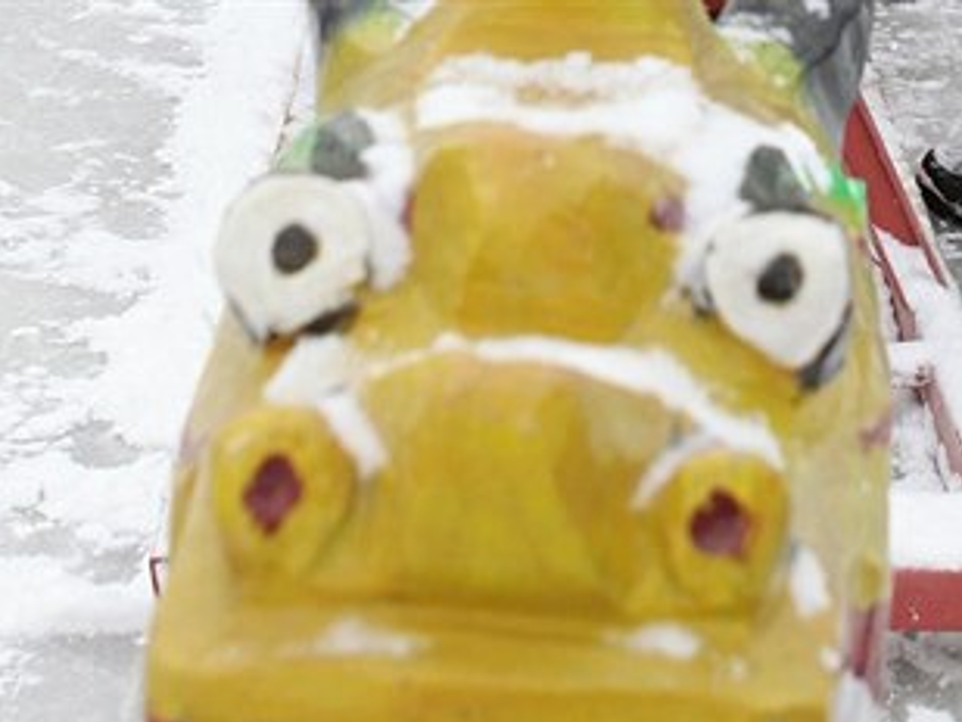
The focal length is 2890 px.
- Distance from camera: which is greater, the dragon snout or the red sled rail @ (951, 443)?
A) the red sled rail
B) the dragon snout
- A
